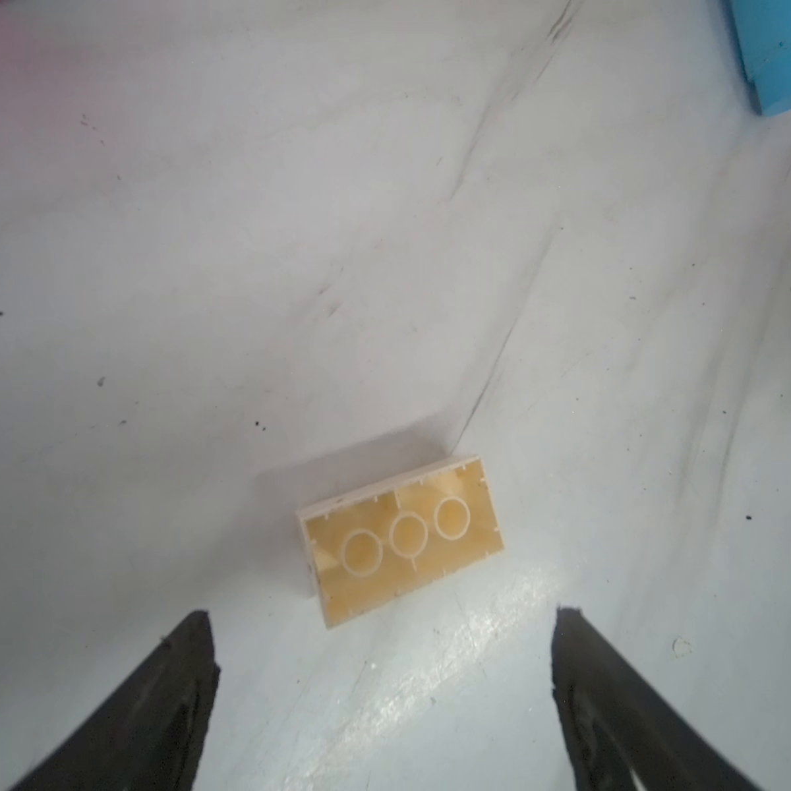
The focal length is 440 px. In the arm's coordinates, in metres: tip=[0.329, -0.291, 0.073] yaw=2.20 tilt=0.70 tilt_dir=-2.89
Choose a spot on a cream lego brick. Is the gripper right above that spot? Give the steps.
Cream lego brick: at (402, 531)
Spot straight below the gripper: (346, 590)
Error right in the picture ≈ 0.017 m
Error up in the picture ≈ 0.015 m
Picture right, in the arm's axes = (cos(yaw), sin(yaw)) = (cos(2.20), sin(2.20)) = (-0.589, 0.808)
Picture up, in the arm's axes = (-sin(yaw), cos(yaw)) = (-0.808, -0.589)
Move = error right × picture right + error up × picture up = 0.017 × (-0.589, 0.808) + 0.015 × (-0.808, -0.589) = (-0.022, 0.005) m
Target = tip + move = (0.329, -0.291) + (-0.022, 0.005) = (0.307, -0.286) m
Distance to move = √((-0.022)² + 0.005²) = 0.023 m
Lined up (within 0.02 m)? 0.023 ≥ 0.02, so no
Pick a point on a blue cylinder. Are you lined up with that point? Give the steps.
Blue cylinder: at (762, 28)
Spot straight below the gripper: (346, 590)
Error right in the picture ≈ 0.227 m
Error up in the picture ≈ 0.252 m
Picture right, in the arm's axes = (cos(yaw), sin(yaw)) = (cos(2.20), sin(2.20)) = (-0.589, 0.808)
Picture up, in the arm's axes = (-sin(yaw), cos(yaw)) = (-0.808, -0.589)
Move = error right × picture right + error up × picture up = 0.227 × (-0.589, 0.808) + 0.252 × (-0.808, -0.589) = (-0.337, 0.035) m
Target = tip + move = (0.329, -0.291) + (-0.337, 0.035) = (-0.008, -0.256) m
Distance to move = √((-0.337)² + 0.035²) = 0.339 m
Lined up (within 0.02 m)? 0.339 ≥ 0.02, so no
